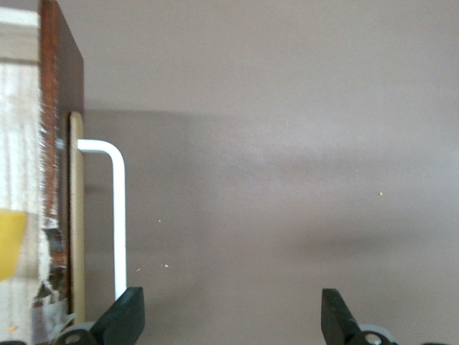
What about the white bar handle, within 7 centimeters of the jaw tips? -> No.
Based on the hand-eye camera, up or down to aim at the yellow block? Use a full sentence. -> In my own camera frame, to point at the yellow block I have to go up.
How far is the yellow block laterally from where the fingertips are? Use a full sentence. -> Taken left-right from the claw, the yellow block is located 18.1 centimeters to the left.
